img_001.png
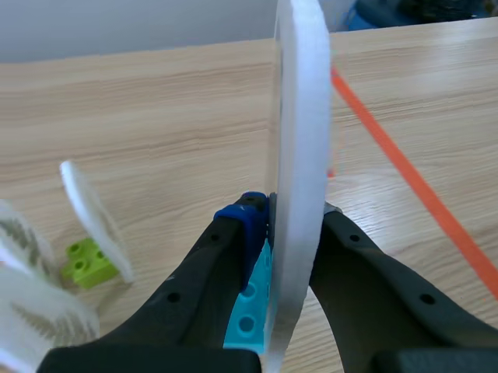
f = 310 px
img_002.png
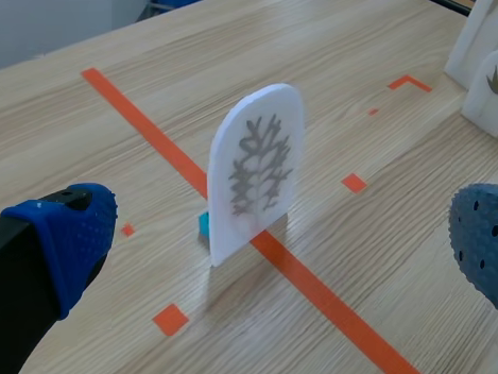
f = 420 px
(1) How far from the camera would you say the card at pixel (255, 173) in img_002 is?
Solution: 0.300 metres
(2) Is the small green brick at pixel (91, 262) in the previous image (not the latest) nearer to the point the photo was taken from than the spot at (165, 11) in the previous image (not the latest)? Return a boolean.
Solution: true
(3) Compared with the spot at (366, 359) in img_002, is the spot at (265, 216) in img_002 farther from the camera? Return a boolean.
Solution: true
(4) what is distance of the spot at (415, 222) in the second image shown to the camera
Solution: 0.384 metres
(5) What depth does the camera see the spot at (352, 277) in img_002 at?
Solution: 0.343 metres
